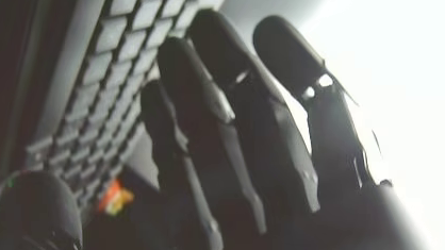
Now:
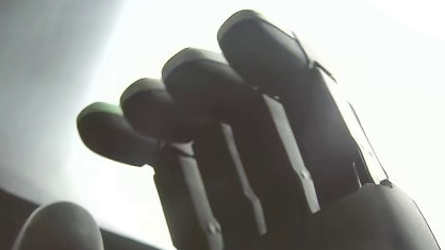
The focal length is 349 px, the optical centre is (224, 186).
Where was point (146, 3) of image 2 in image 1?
[321, 44]
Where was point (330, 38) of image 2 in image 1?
out of view
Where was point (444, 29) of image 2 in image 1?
out of view
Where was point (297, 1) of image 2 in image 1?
out of view
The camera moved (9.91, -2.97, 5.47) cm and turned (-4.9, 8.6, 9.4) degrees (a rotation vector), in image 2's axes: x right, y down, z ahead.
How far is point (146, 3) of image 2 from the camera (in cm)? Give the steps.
In image 1: (321, 44)
Lens distortion: small
Corrected for the turn = (321, 44) rotated by (4.9, -8.6, -9.4) degrees = (242, 2)
Parallax in x = 242 - 146 = 96 px
Pixels from centre = 242 - 224 = 18 px
Depth = (focal length · move right - pixels from centre · move ahead) / parallax = (349 · 9.91 - 18 · 5.47) / 96 = (3458.59 - 98.46) / 96 = 3360.13 / 96 = 35.0 cm
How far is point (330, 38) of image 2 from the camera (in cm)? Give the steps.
In image 1: out of view, so can't triangulate
Estimated depth ≈ 35.9 cm
